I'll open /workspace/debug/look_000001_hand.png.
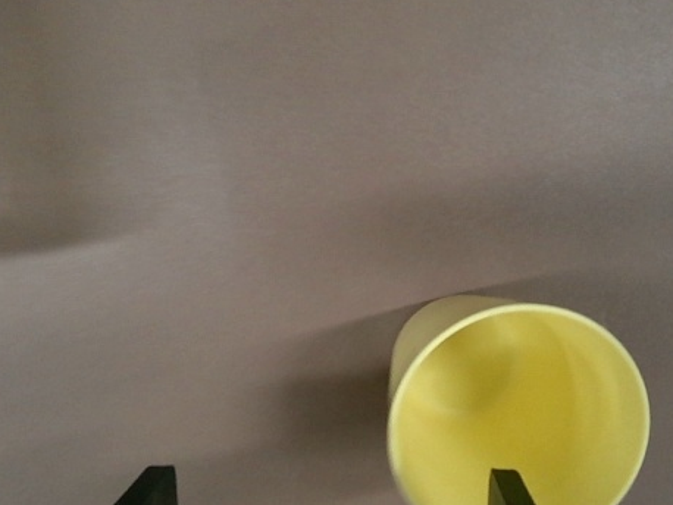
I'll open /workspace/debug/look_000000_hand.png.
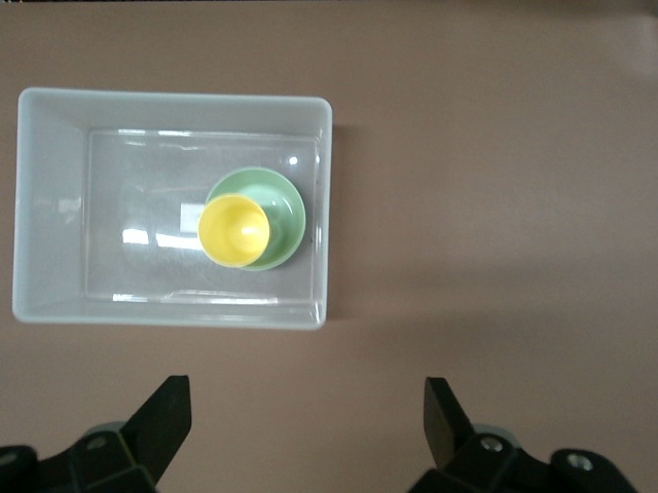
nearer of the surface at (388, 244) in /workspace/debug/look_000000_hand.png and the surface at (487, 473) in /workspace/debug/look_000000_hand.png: The surface at (487, 473) in /workspace/debug/look_000000_hand.png.
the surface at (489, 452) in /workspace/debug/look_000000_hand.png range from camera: 10.0 cm.
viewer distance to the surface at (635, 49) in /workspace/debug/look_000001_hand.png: 23.0 cm.
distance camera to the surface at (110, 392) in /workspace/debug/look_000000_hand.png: 49.9 cm.
